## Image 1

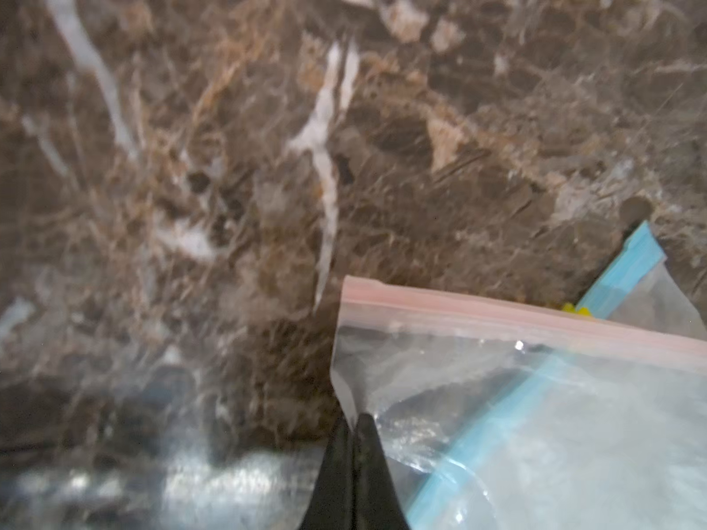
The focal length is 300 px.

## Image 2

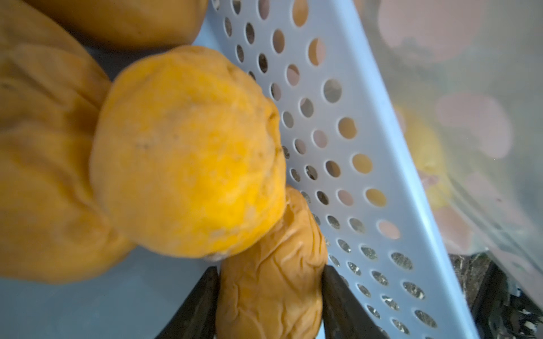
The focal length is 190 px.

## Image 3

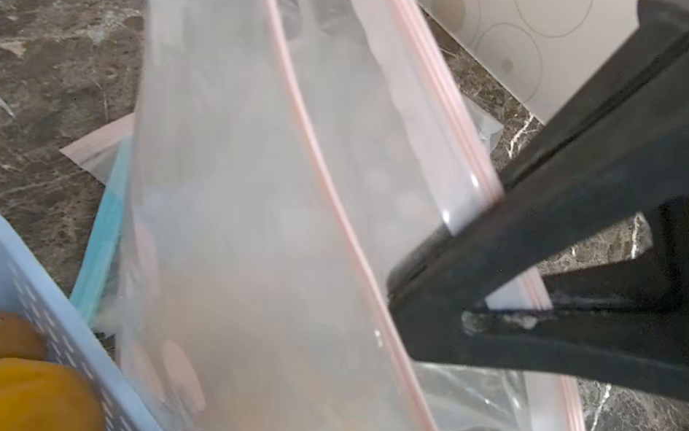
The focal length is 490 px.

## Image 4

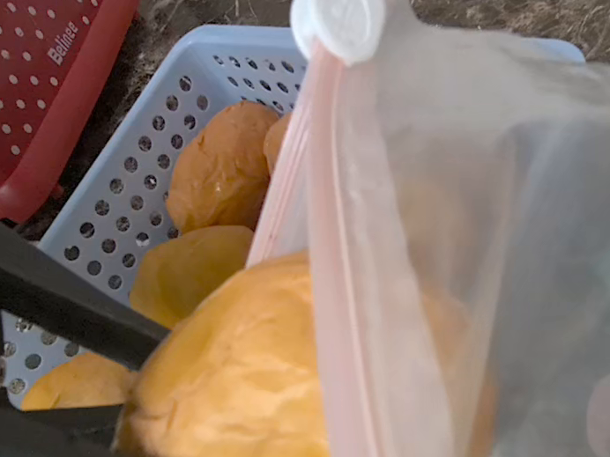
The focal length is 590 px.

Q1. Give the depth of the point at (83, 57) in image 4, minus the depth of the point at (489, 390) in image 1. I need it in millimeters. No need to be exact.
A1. 447 millimetres

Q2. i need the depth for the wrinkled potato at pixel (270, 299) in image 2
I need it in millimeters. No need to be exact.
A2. 70 millimetres

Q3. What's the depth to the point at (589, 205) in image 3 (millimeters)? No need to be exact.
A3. 73 millimetres

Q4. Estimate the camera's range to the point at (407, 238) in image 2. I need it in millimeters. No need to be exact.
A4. 74 millimetres

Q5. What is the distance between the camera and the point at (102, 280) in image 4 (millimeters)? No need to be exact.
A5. 366 millimetres

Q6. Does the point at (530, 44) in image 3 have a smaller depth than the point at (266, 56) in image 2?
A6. No

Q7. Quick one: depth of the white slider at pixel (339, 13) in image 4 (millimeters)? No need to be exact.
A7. 102 millimetres

